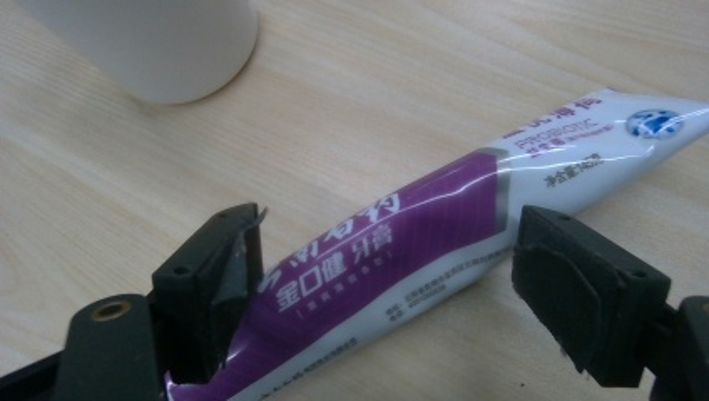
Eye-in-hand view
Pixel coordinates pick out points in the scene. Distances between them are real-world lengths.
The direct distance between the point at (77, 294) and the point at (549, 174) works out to 18cm.
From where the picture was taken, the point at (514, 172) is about 10cm away.
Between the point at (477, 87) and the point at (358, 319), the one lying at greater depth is the point at (477, 87).
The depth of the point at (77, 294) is 15cm.
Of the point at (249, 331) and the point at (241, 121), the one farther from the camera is the point at (241, 121).
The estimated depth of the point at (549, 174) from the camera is 10cm.
